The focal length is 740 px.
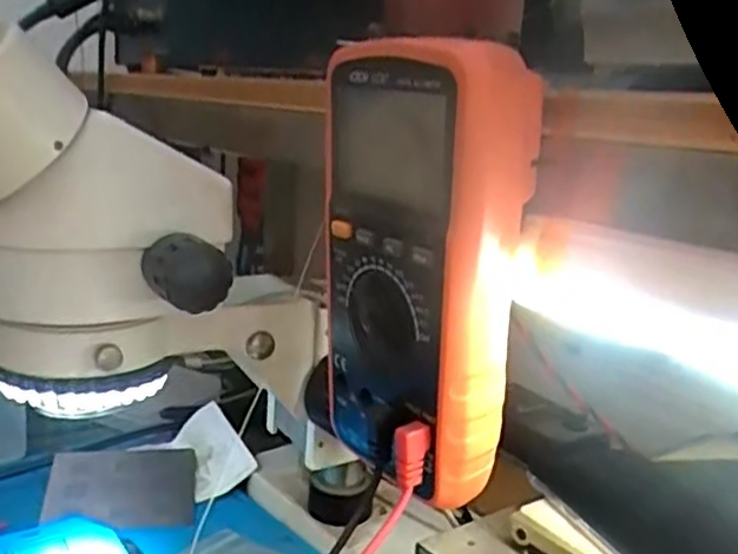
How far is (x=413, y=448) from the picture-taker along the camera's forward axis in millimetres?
290

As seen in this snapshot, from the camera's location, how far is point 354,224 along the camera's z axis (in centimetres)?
31.0

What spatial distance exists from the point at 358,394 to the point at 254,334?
0.096 meters

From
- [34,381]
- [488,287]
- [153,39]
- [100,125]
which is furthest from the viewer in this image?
[153,39]

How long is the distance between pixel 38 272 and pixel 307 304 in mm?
145

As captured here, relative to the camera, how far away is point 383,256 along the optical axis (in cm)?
29.4

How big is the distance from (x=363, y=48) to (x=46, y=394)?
220 millimetres

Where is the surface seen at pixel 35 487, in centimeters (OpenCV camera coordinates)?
(-24.3, 15.4, 54.3)

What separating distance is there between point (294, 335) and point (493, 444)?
0.152 meters

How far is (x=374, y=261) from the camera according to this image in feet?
0.988

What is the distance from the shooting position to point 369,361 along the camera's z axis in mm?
323

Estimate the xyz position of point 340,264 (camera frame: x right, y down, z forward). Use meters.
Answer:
(-0.013, -0.005, 0.323)

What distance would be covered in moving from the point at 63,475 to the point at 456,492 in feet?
1.171

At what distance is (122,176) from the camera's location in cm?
33.7

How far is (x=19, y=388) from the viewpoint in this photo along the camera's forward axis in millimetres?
354

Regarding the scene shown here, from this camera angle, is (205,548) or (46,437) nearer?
(205,548)

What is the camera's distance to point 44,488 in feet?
1.795

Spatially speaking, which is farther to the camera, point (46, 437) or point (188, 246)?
point (46, 437)

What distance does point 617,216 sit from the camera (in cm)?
30.2

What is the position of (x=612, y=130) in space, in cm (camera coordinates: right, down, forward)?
(9.0, -5.4, 27.5)

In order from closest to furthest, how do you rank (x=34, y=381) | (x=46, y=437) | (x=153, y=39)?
(x=34, y=381), (x=46, y=437), (x=153, y=39)

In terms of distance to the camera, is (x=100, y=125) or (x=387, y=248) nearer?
(x=387, y=248)

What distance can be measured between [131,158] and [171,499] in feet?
0.963
